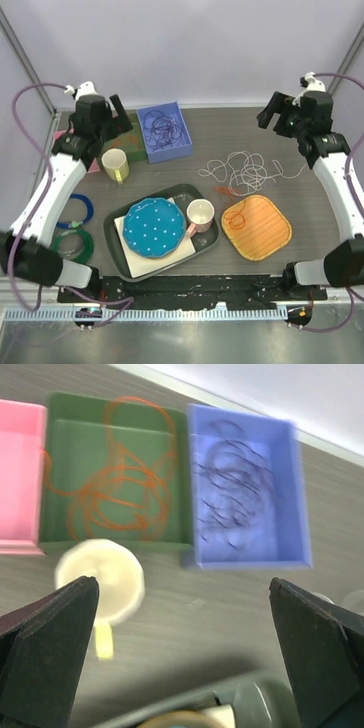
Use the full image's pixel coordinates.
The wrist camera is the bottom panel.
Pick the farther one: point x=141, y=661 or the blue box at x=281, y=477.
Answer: the blue box at x=281, y=477
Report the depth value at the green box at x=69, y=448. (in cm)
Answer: 42.0 centimetres
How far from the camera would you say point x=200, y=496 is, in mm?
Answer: 458 millimetres
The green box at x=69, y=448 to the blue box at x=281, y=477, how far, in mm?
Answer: 324 millimetres
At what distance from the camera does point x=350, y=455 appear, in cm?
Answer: 57.7 centimetres
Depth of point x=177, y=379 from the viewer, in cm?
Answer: 50.6 centimetres
